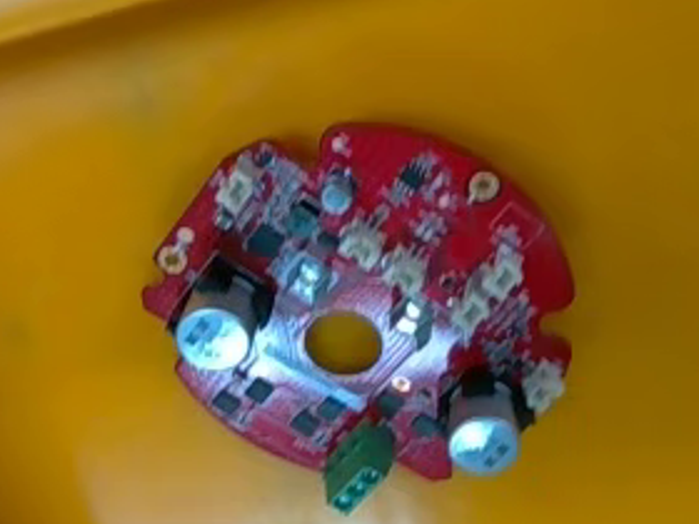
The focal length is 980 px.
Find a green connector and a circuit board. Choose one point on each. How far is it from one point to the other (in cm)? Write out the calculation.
Green connector: at (363, 460), depth ≈ 22.3 cm
Circuit board: at (445, 265), depth ≈ 21.1 cm
Offset in the image plane ≈ 4.8 cm
Depth offset = 22.3 - 21.1 = 1.2 cm
Total distance = sqrt(offset in the image plane^2 + depth offset^2) = sqrt(4.8^2 + 1.2^2) = 4.9 cm
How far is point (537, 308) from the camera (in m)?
0.216
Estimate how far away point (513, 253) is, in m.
0.209
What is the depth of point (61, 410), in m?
0.232
